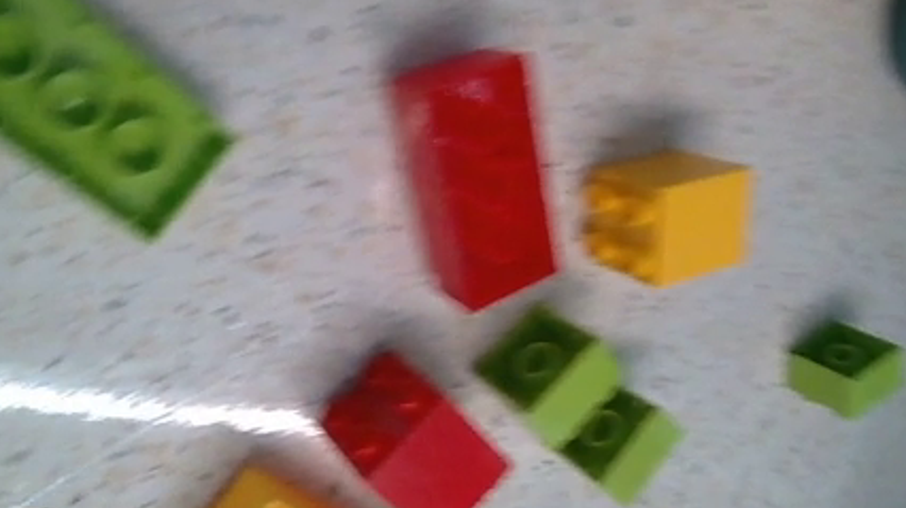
**If an object sitting exactly at the photo's centre swapped places with the green plate at (56, 88), which way would that object move, right or left?**
Left

**Which way should the camera pan to push the yellow brick at (664, 215) out of the frame as quickly as possible: left or right?**
Left

